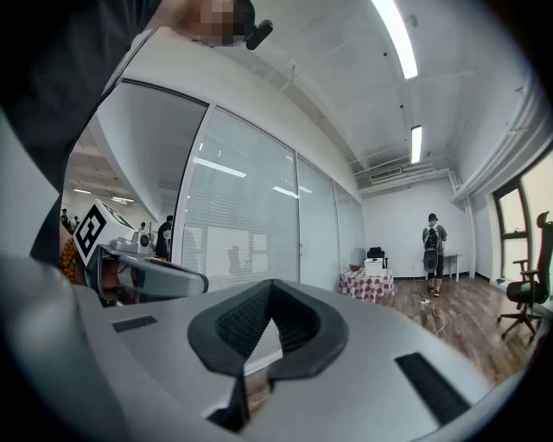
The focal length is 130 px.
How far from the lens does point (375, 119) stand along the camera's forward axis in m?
1.856

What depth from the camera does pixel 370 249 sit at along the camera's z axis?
3.469 meters

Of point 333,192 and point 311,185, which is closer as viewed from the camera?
point 311,185

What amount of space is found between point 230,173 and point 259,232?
1.833ft

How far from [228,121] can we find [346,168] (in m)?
3.331

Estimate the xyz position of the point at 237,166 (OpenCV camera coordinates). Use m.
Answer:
(-0.326, -0.451, 1.071)

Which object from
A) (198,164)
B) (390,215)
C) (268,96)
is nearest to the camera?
(198,164)

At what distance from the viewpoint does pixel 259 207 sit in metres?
1.155

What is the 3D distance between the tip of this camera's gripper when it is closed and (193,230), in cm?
84.8

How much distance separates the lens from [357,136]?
2420mm

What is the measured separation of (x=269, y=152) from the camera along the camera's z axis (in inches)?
53.40

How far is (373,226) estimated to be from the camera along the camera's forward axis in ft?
11.772

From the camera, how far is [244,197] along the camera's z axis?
1076mm

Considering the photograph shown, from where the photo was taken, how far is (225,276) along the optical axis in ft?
2.823

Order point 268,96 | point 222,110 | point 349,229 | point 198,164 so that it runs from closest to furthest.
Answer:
1. point 198,164
2. point 222,110
3. point 268,96
4. point 349,229

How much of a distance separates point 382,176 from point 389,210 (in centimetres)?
113.6

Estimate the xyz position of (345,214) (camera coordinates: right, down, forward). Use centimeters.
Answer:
(147.1, -7.3, 253.9)

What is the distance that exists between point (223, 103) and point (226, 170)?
841mm

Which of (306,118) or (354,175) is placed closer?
(306,118)

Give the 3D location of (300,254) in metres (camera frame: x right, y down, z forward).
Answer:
(0.279, 0.397, 1.387)

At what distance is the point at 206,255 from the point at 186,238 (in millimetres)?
169

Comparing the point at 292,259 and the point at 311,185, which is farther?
the point at 311,185

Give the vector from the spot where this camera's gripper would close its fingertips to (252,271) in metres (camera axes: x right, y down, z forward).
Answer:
(-0.170, 0.380, 0.900)

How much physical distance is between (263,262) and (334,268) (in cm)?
139.4

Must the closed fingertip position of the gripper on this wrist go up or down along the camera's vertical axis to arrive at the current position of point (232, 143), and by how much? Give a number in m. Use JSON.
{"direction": "up", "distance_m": 0.731}

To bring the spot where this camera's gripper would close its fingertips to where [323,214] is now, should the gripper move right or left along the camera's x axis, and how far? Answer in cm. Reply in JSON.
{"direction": "right", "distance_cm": 73.9}

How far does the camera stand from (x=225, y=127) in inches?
41.30
